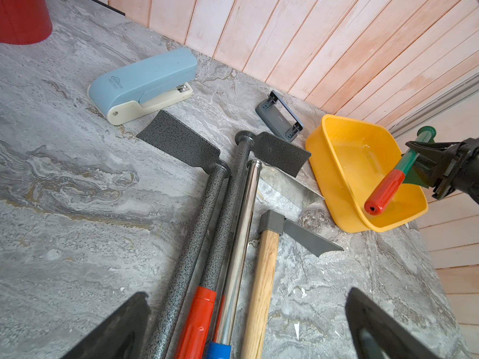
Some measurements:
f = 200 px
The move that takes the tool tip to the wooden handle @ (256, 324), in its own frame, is one centimetre to the right, sixteen centimetres down and eight centimetres forward.
